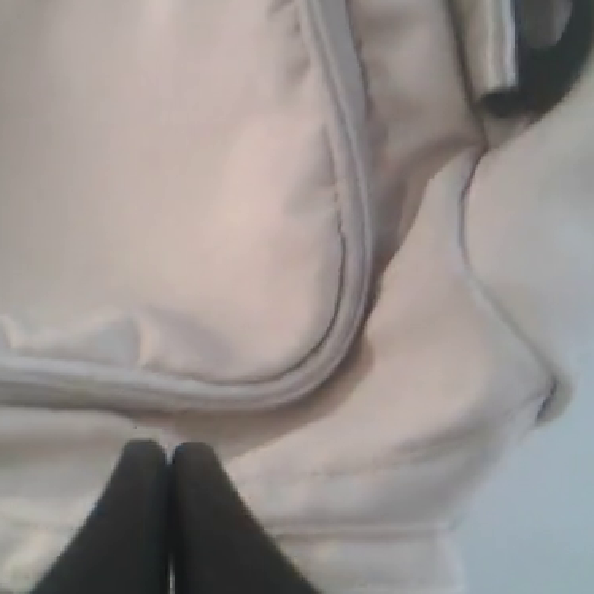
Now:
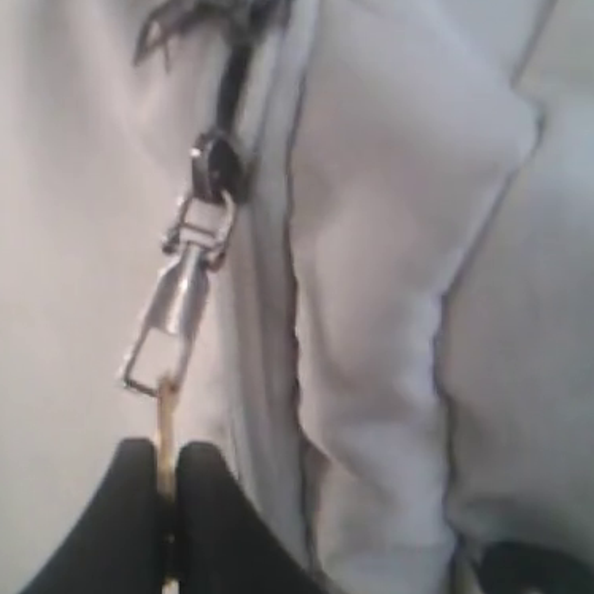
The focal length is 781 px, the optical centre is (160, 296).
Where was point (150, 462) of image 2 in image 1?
on the gripper
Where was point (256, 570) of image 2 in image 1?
on the gripper
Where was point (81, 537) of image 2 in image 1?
on the gripper
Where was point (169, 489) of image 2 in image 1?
on the gripper
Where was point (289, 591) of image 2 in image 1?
on the gripper
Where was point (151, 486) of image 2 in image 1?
on the gripper
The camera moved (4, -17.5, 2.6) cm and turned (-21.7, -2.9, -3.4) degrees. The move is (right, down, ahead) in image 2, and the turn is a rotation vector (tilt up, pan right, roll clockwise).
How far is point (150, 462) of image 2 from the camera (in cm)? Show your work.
Match in image 1: it moves with the camera, so can't triangulate
Depth by eye ≈ 10.7 cm
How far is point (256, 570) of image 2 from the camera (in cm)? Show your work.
Match in image 1: it moves with the camera, so can't triangulate
Depth by eye ≈ 8.1 cm
